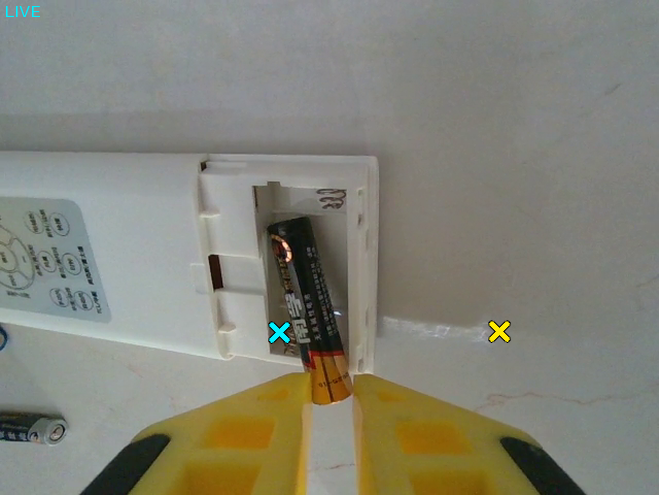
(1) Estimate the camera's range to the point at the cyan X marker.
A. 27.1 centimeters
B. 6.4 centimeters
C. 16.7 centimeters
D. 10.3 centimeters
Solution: D. 10.3 centimeters
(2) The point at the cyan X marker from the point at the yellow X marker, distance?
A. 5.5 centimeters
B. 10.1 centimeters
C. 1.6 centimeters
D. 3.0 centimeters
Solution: A. 5.5 centimeters
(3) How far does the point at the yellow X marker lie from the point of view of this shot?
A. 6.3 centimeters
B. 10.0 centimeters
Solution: B. 10.0 centimeters
